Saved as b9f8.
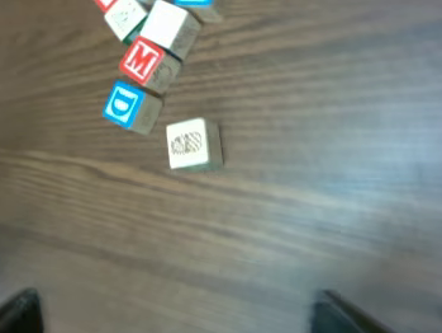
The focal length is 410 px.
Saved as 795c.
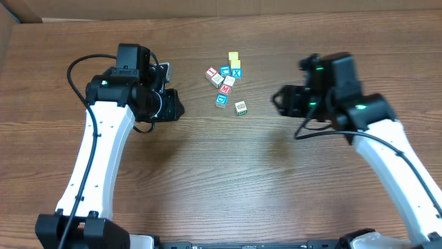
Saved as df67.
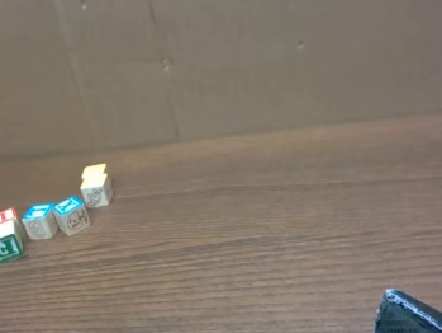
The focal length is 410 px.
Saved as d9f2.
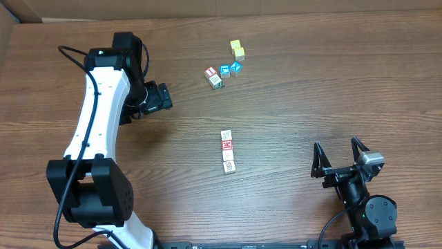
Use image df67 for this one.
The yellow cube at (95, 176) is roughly 3.9 cm across.
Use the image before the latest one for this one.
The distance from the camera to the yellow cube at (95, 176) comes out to 53.0 cm.
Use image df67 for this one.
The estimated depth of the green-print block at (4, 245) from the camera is 45.1 cm.
